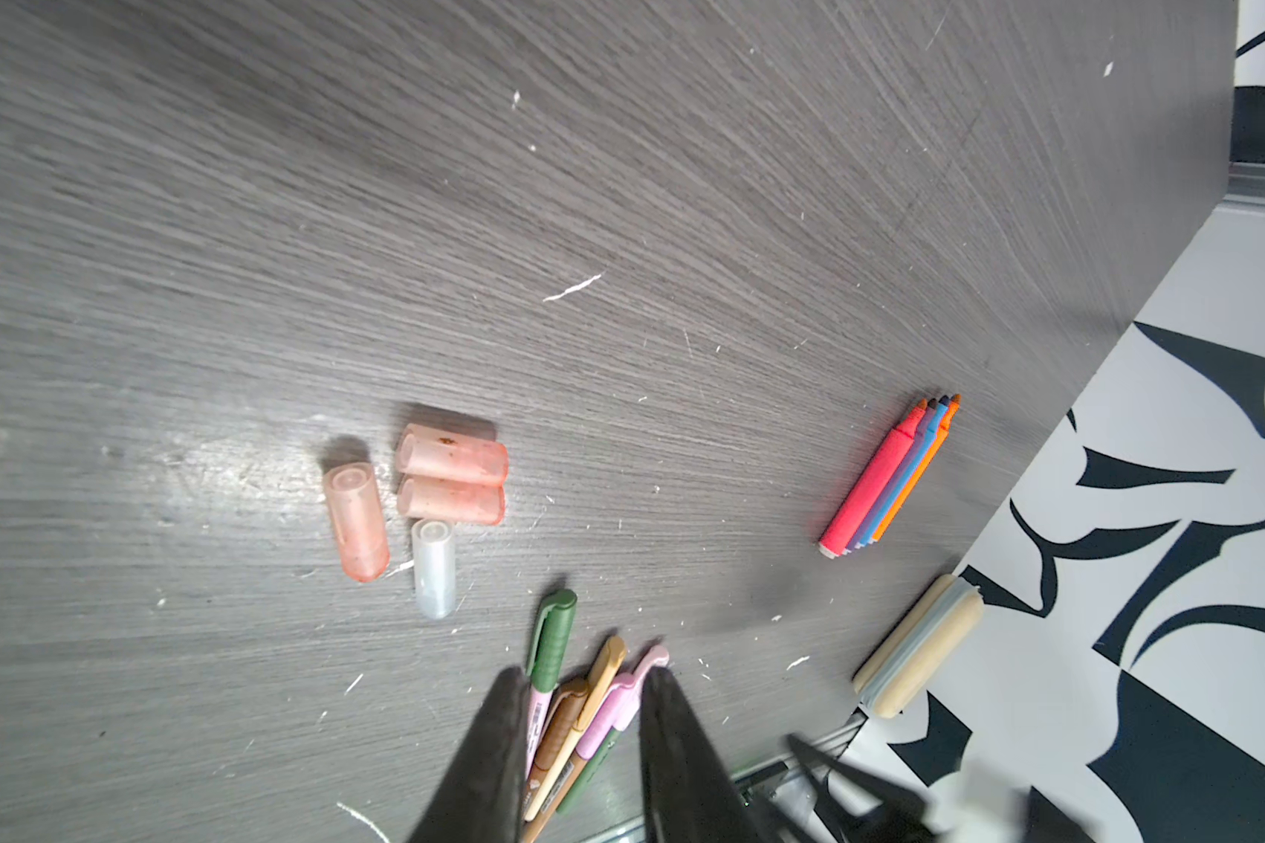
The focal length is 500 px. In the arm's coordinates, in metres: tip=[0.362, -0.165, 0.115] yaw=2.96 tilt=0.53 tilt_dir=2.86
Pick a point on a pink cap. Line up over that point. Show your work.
Pink cap: at (351, 492)
Spot straight below the gripper: (433, 453)
Offset right in the picture ≈ -0.027 m
Offset up in the picture ≈ -0.004 m
Picture right, in the arm's axes = (cos(yaw), sin(yaw)) = (cos(2.96), sin(2.96)) = (-0.984, 0.181)
Picture up, in the arm's axes = (-sin(yaw), cos(yaw)) = (-0.181, -0.984)
Move = offset right · picture right + offset up · picture up = -0.027 · (-0.984, 0.181) + (-0.004) · (-0.181, -0.984) = (0.027, -0.001) m
Goal = tip + move = (0.362, -0.165) + (0.027, -0.001) = (0.389, -0.166) m
Distance to move = √(0.027² + (-0.001)²) = 0.027 m
Lined up before moving (within 0.02 m)? 0.027 ≥ 0.02, so no
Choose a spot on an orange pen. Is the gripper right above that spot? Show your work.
Orange pen: at (946, 421)
Spot straight below the gripper: (433, 453)
Offset right in the picture ≈ 0.366 m
Offset up in the picture ≈ -0.096 m, after correcting for the viewing angle (in raw pixels, the point is above the landing spot)
Picture right, in the arm's axes = (cos(yaw), sin(yaw)) = (cos(2.96), sin(2.96)) = (-0.984, 0.181)
Picture up, in the arm's axes = (-sin(yaw), cos(yaw)) = (-0.181, -0.984)
Move = offset right · picture right + offset up · picture up = 0.366 · (-0.984, 0.181) + (-0.096) · (-0.181, -0.984) = (-0.343, 0.161) m
Goal = tip + move = (0.362, -0.165) + (-0.343, 0.161) = (0.019, -0.004) m
Distance to move = √((-0.343)² + 0.161²) = 0.379 m
Lined up (within 0.02 m)? 0.379 ≥ 0.02, so no
